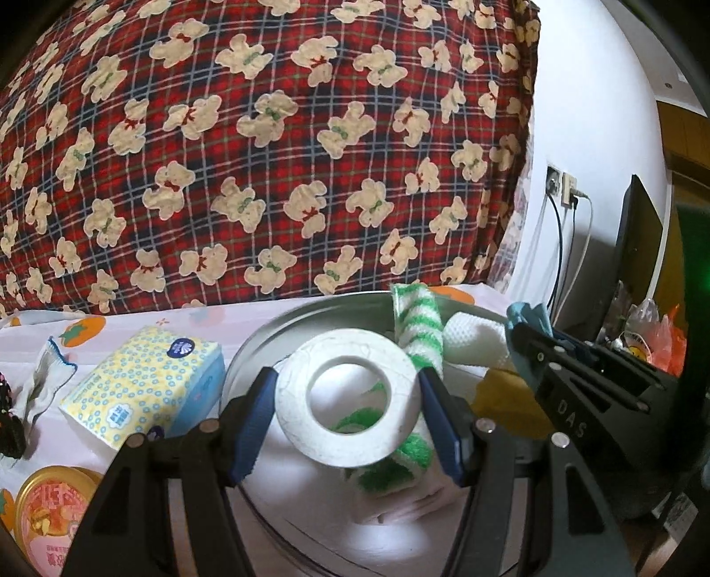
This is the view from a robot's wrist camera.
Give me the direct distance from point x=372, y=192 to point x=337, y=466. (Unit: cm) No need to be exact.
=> about 35 centimetres
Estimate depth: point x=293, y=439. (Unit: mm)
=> about 101 millimetres
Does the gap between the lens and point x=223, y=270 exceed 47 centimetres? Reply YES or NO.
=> NO
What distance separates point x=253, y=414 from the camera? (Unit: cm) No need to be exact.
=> about 8 centimetres
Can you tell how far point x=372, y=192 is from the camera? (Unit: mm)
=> about 365 millimetres
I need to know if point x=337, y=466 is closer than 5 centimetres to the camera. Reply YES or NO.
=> NO
